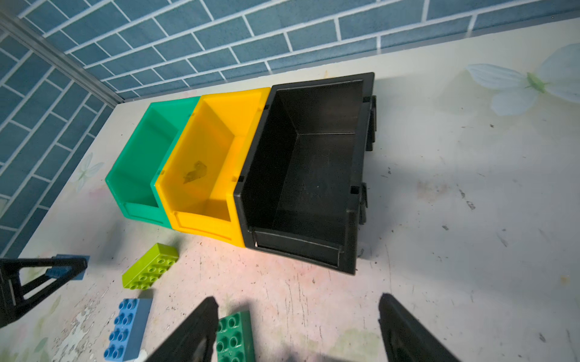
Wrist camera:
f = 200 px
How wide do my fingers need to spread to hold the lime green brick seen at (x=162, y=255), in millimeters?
37 millimeters.
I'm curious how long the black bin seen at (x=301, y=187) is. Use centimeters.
18.5 centimeters.
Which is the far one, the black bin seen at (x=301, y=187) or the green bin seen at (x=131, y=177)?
The green bin.
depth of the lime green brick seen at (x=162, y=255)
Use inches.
10.9 inches.
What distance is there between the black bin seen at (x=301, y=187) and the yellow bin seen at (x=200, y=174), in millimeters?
152 millimeters.
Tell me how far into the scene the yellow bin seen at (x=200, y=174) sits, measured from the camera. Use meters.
0.301 meters.
